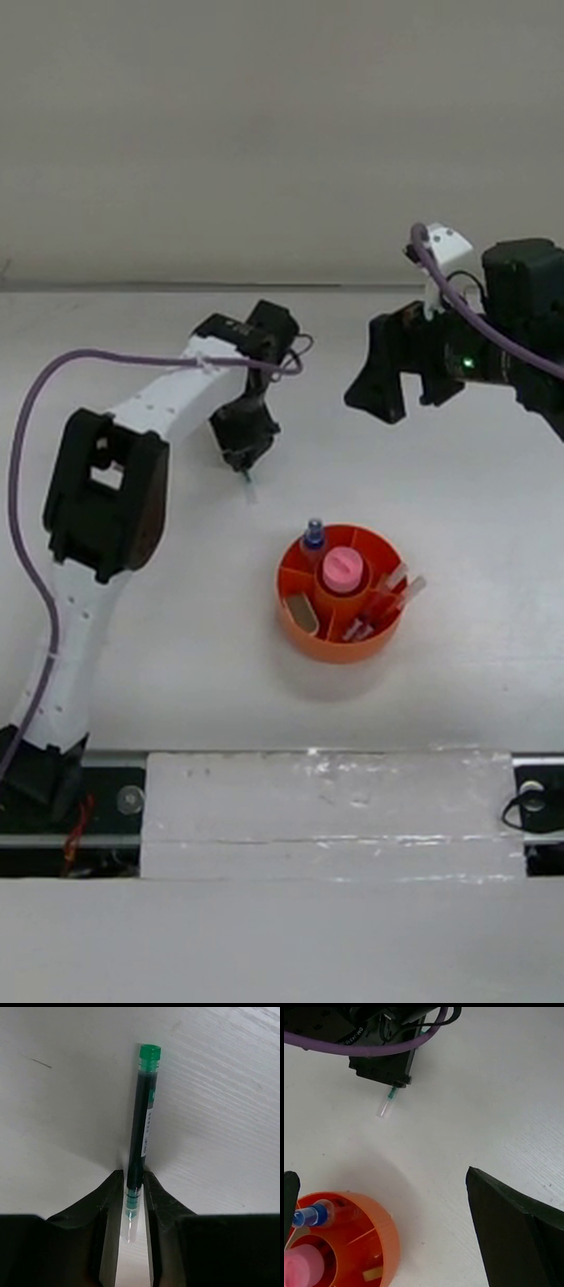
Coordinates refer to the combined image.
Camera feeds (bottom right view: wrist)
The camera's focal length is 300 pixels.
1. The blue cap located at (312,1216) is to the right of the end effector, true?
no
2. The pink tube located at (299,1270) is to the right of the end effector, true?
no
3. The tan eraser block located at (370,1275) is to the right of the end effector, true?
no
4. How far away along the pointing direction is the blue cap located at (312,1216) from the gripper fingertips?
approx. 4.6 centimetres
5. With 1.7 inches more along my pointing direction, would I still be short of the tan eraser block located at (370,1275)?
no
